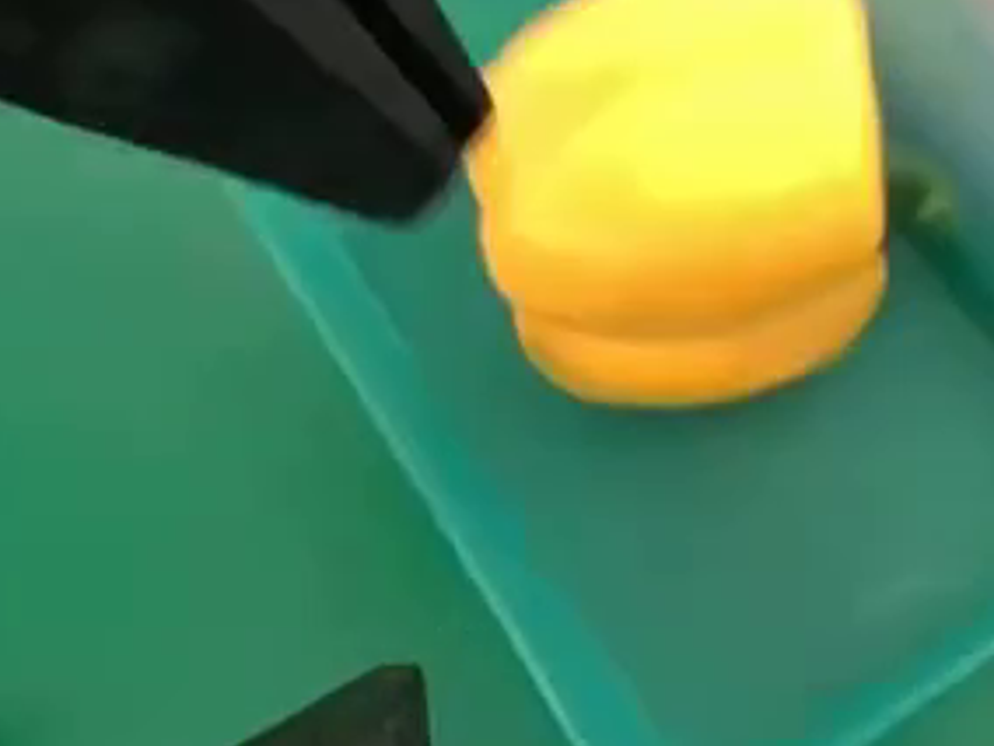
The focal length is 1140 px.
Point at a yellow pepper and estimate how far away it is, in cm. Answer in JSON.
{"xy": [691, 183], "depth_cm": 19.3}
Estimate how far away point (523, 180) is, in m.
0.200
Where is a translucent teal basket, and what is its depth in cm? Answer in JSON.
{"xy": [922, 499], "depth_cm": 25.1}
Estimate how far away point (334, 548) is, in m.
0.265
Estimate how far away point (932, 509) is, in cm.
25.0
